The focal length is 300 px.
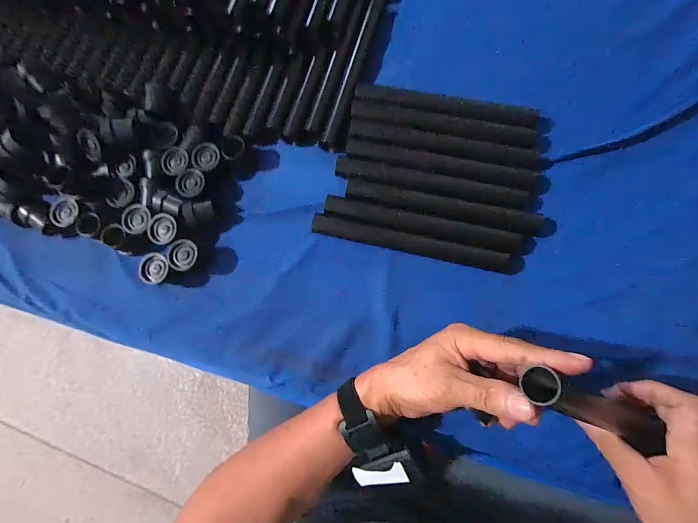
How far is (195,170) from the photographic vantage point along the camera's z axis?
368 millimetres

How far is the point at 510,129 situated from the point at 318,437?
378 mm

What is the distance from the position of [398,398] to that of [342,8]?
0.469 meters

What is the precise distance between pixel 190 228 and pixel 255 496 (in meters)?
0.284

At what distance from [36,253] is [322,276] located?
370 millimetres

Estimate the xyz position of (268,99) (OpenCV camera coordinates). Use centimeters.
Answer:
(-10.5, -21.1, 38.8)

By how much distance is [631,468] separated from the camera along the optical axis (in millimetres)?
242

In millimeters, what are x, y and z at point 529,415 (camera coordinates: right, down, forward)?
(117, 100, 194)

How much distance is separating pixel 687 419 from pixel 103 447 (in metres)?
1.491

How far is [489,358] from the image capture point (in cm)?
22.4

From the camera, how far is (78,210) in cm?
37.0

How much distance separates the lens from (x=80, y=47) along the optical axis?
0.440 metres

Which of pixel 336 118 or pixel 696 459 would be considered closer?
pixel 696 459

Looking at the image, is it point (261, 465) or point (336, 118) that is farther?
point (336, 118)

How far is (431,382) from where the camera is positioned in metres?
0.235

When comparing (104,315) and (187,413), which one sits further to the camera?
(187,413)

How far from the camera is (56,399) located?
1079 mm

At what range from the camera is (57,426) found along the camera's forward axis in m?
1.058

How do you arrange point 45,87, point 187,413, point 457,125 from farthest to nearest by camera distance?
point 187,413 > point 45,87 > point 457,125

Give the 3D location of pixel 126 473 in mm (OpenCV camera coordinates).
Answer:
(-777, 744, 1044)

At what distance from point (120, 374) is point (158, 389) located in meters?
0.172

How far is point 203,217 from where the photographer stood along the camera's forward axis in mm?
363

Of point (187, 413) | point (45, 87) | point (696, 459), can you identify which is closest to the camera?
point (696, 459)
